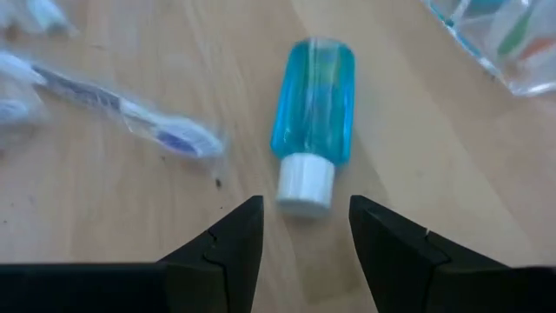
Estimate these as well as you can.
Question: Say whether the small blue bottle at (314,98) is less than 10 centimetres from the pincer tips.
Answer: yes

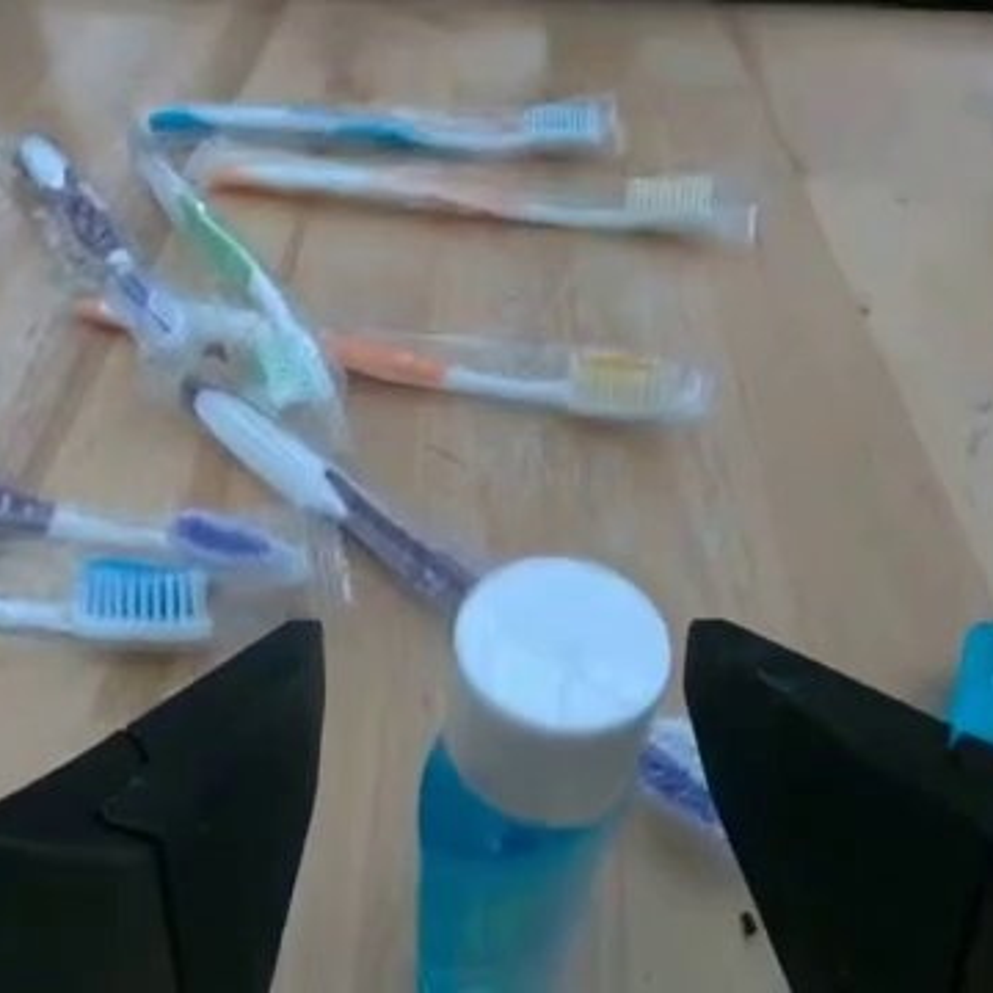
Question: Say whether the white cap at (553,724) is less than 5 centimetres from the pincer tips.
Answer: yes

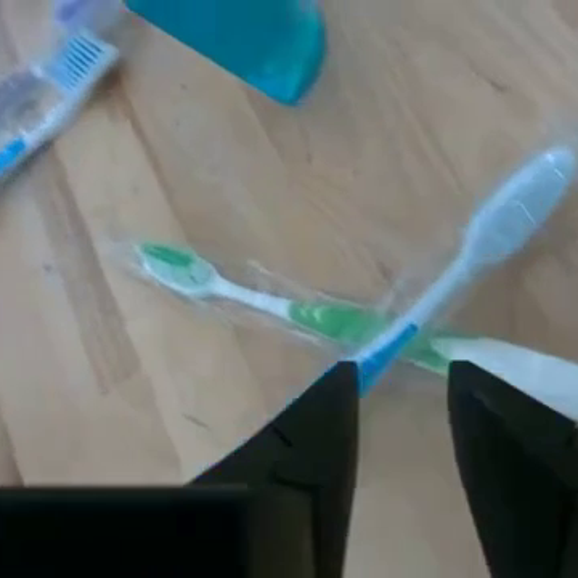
Question: Say whether the green toothbrush at (317,315) is less than 12 centimetres from the pincer tips.
Answer: yes

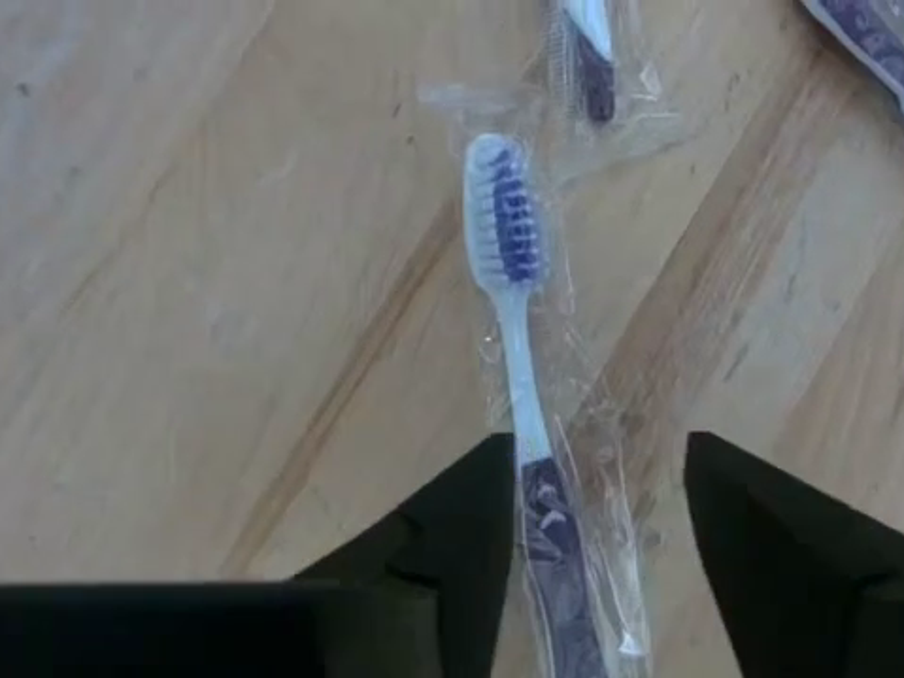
Question: Say whether the purple-and-white toothbrush at (521,340) is less than 1 centimetre from the pincer tips.
Answer: no

